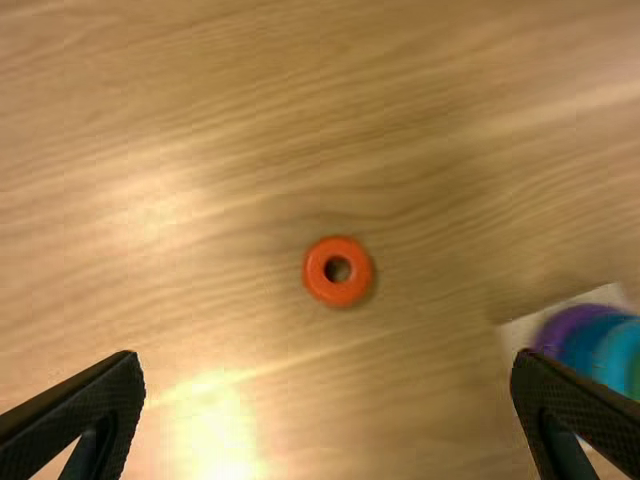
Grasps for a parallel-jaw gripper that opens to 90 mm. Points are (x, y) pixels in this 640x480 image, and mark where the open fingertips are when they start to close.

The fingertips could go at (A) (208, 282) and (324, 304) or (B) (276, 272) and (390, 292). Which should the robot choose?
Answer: B

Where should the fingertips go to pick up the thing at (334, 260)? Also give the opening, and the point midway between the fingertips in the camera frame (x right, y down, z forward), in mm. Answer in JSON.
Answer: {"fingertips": [[306, 231], [365, 313]], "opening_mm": 64, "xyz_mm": [8, 22, 251]}

